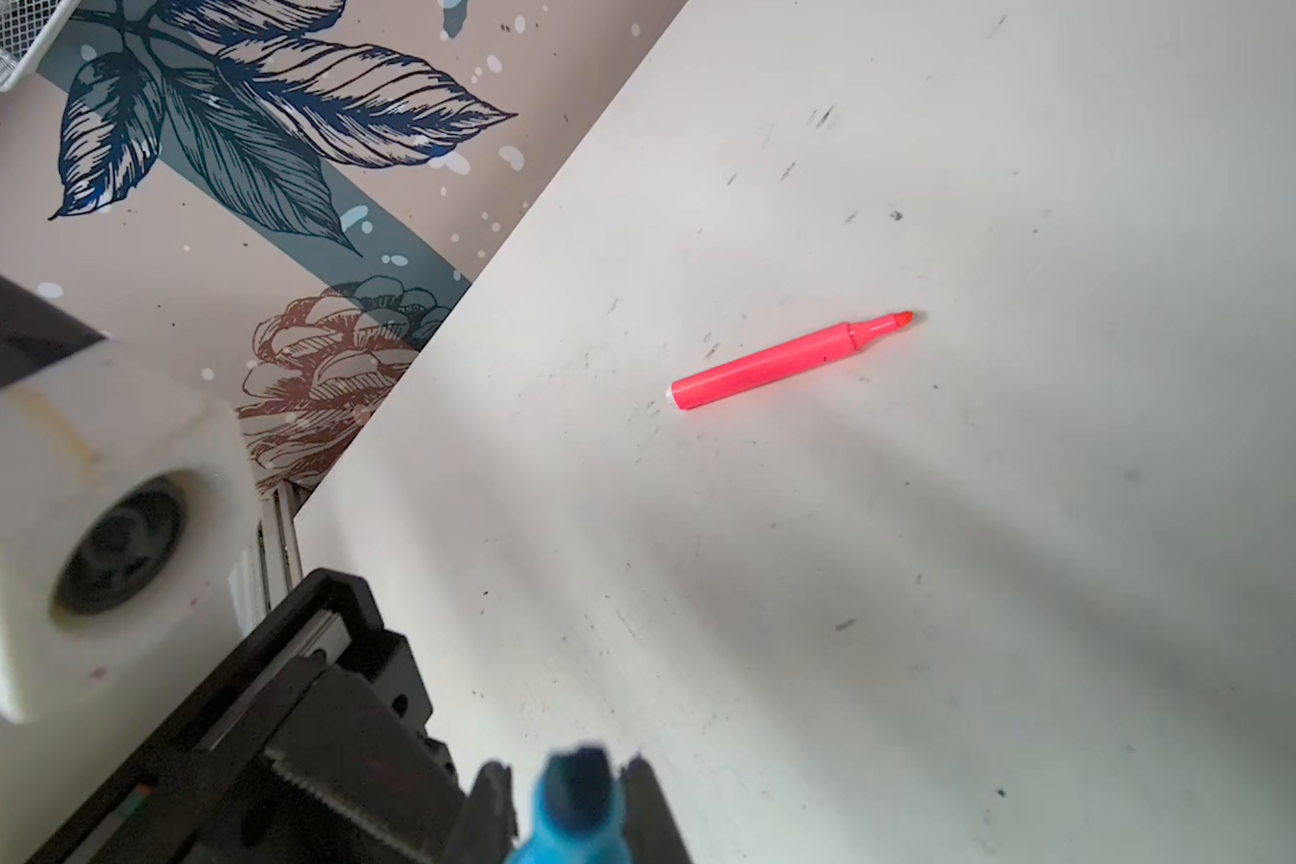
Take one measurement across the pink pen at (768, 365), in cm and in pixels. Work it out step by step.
Actual size ≈ 11.9 cm
Opposite edges: (672, 398), (914, 316)
Size in pixels = √((914 − 672)² + (398 − 316)²) = 256 px
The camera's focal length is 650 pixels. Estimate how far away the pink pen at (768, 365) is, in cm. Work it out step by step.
Depth = focal length × actual size ÷ size in pixels = 650 × 11.9 ÷ 256 = 30.2 cm
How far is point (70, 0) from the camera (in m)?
0.352
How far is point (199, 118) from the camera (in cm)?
50.4
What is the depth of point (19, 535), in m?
0.064
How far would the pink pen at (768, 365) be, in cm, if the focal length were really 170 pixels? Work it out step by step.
Depth = focal length × actual size ÷ size in pixels = 170 × 11.9 ÷ 256 = 7.9 cm
